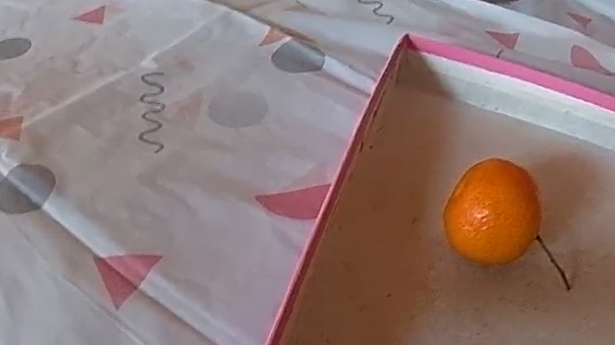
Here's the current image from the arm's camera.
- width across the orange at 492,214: 3.6 cm
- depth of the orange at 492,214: 19.9 cm
